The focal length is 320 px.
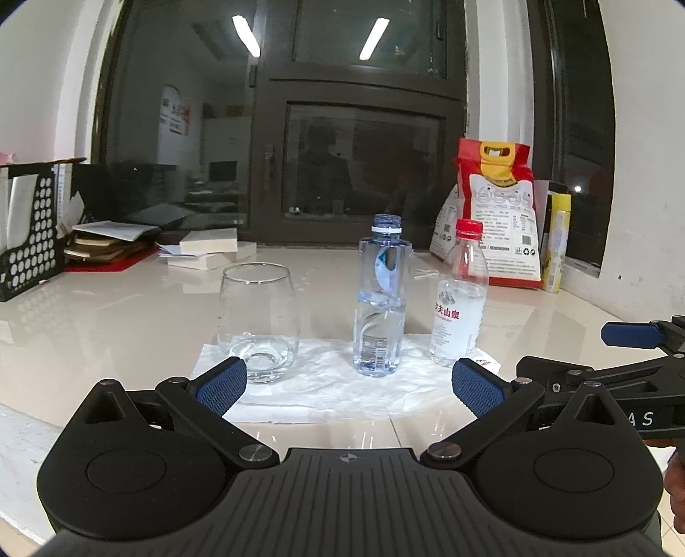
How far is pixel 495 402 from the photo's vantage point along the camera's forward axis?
0.104m

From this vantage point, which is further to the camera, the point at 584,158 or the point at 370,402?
the point at 584,158

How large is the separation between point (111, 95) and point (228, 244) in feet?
2.681

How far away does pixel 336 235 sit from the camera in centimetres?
103.4

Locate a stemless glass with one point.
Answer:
(258, 321)

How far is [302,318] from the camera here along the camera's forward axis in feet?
1.640

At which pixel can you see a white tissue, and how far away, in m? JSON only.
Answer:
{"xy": [343, 377], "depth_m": 0.342}

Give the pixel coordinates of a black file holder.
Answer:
(26, 232)

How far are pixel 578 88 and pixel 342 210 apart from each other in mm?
857

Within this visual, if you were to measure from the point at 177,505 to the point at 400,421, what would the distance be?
10.35 inches

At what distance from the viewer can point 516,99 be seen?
0.843 m

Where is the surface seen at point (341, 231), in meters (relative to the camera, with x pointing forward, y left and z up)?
(1.033, 0.035, 0.166)

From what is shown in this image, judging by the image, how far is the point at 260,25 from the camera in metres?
0.785

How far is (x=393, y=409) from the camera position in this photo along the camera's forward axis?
292 mm

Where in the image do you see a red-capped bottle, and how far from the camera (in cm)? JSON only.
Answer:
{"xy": [460, 296], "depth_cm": 34.3}

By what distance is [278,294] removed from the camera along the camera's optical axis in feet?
0.987

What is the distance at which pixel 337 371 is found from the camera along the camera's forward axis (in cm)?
35.1

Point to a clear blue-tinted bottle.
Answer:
[380, 300]

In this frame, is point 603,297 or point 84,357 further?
point 603,297

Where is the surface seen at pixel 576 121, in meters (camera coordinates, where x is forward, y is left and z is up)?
(0.663, -0.640, 0.462)

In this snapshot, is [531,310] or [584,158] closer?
[531,310]

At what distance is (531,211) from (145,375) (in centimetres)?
82.1
